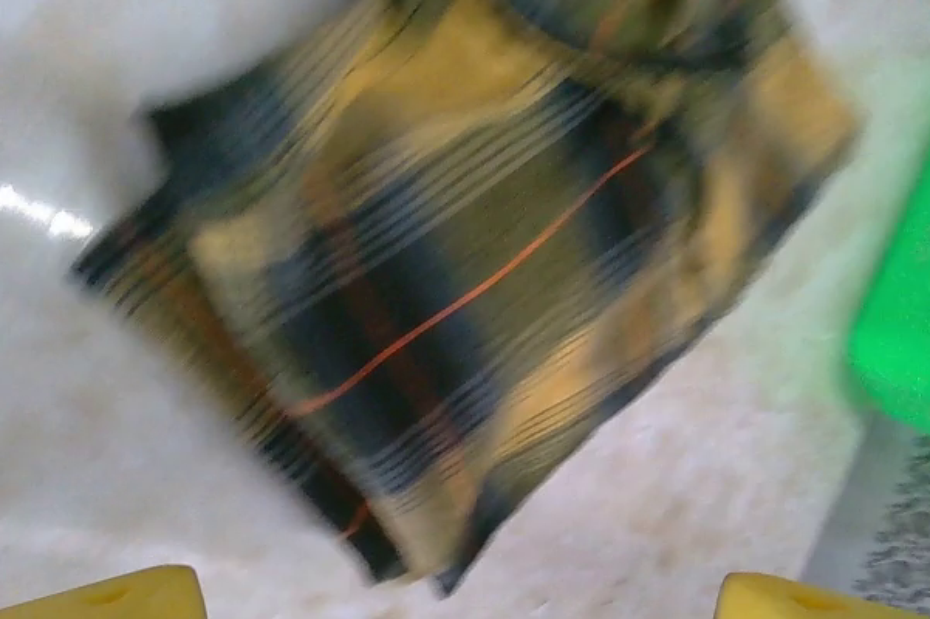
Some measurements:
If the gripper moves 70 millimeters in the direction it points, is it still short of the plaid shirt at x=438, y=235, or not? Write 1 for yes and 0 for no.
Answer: 1
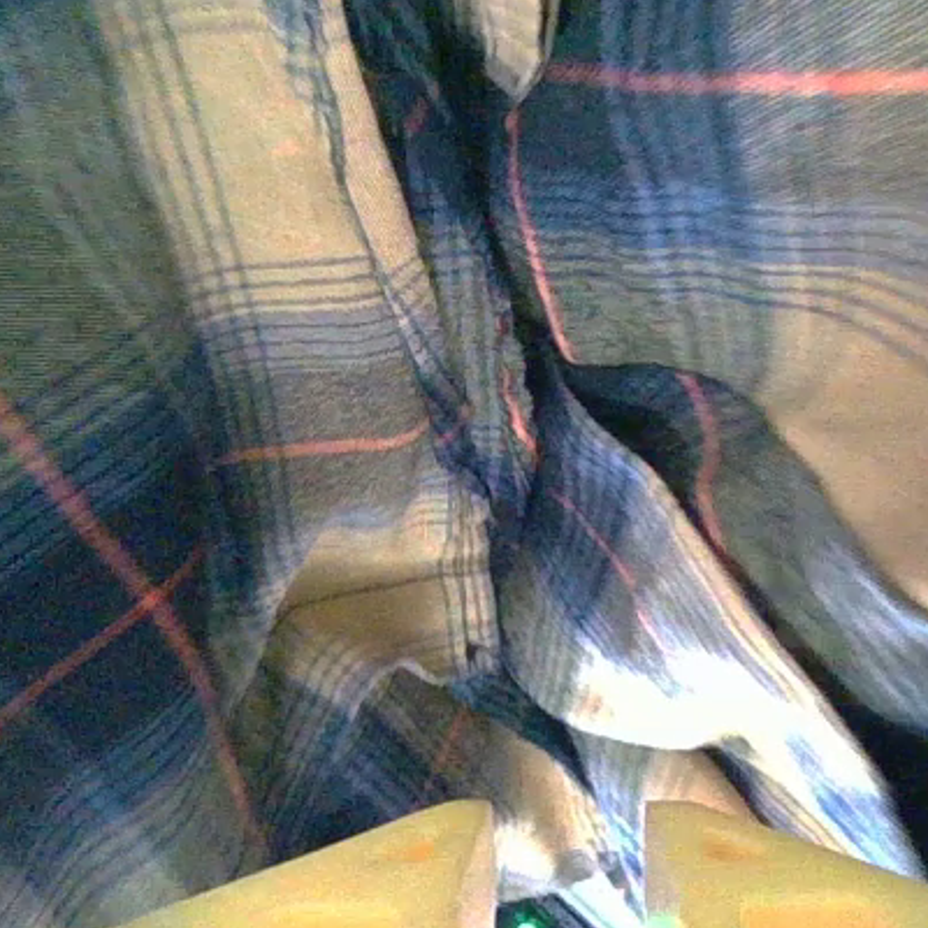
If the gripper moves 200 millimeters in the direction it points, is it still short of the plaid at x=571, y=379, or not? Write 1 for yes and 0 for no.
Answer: 0
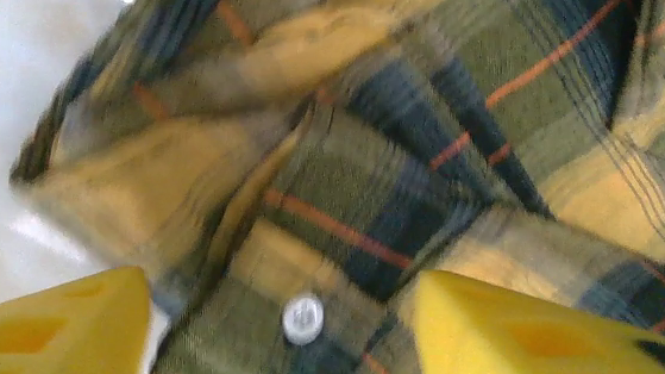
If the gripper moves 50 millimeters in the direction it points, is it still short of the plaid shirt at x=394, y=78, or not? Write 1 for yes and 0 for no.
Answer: 1
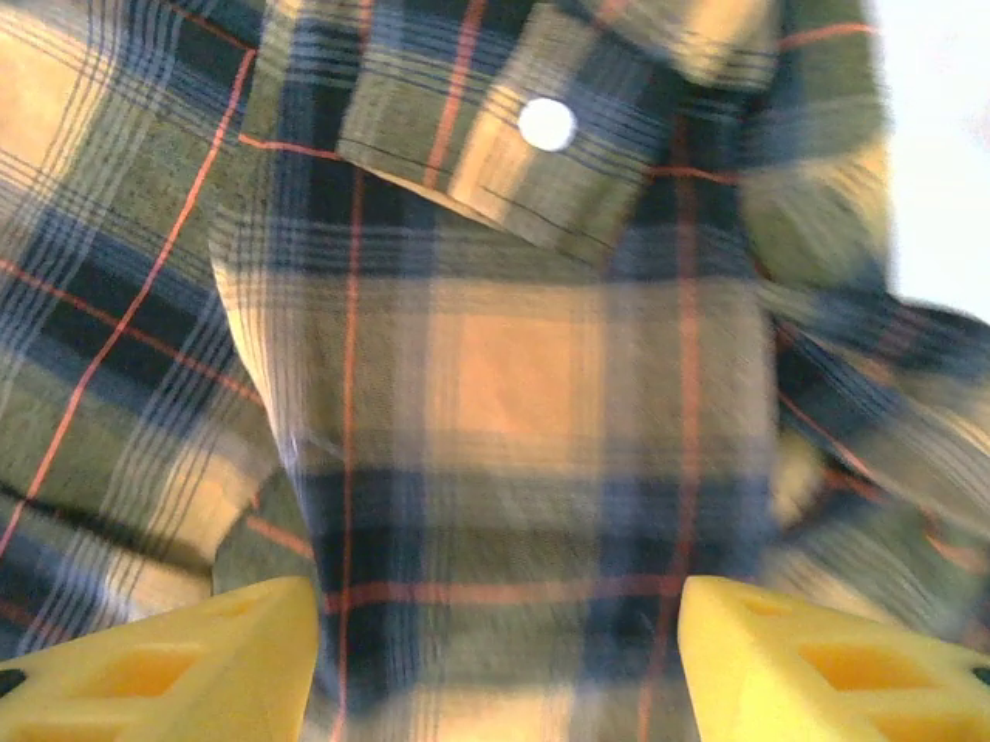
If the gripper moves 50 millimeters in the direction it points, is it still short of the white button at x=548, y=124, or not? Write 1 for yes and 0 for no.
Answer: 1
